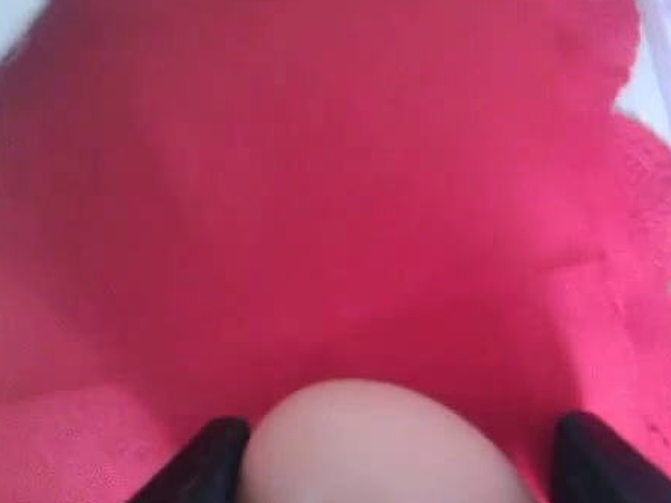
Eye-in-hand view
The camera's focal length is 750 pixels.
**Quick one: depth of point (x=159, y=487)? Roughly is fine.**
It's roughly 9 centimeters from the lens.

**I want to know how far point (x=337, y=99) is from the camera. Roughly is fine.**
It's roughly 13 centimeters from the lens.

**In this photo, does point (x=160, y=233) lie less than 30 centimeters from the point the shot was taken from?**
yes

